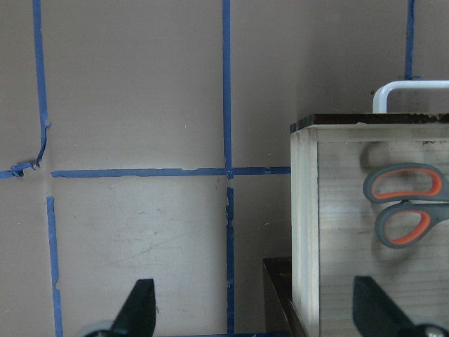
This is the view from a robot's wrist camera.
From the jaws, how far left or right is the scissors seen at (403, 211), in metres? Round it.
Right: 0.16 m
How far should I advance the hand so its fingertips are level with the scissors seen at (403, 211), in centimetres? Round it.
Approx. 17 cm
